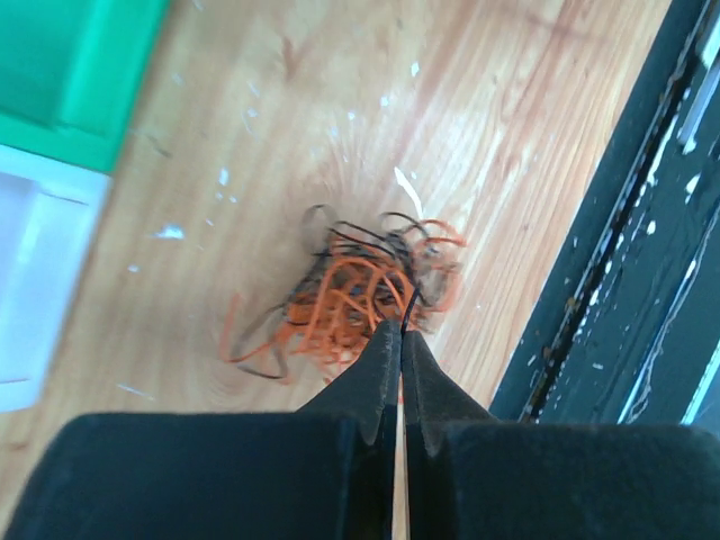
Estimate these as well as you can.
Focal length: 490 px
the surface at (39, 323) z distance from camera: 24 centimeters
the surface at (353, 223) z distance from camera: 29 centimeters
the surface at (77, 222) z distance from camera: 24 centimeters
